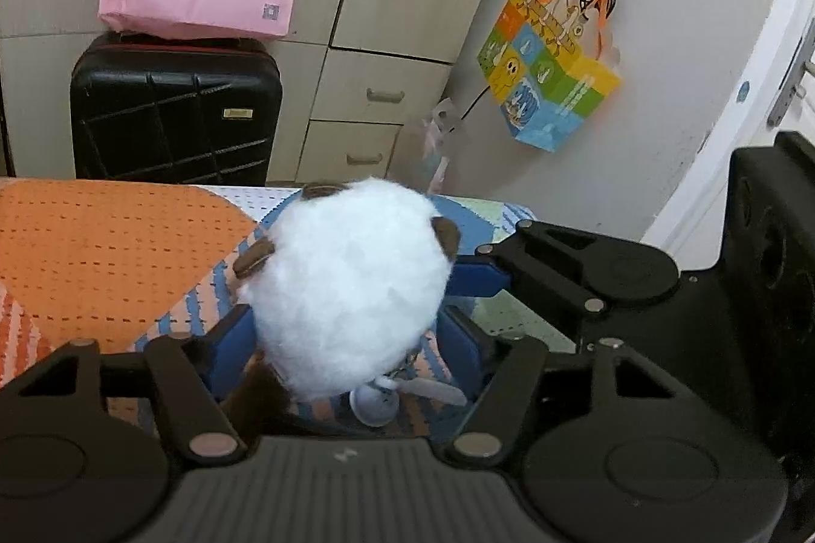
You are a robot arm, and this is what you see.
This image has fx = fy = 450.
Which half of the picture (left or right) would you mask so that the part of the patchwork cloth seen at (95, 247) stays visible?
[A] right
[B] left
A
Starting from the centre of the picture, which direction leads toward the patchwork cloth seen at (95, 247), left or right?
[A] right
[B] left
B
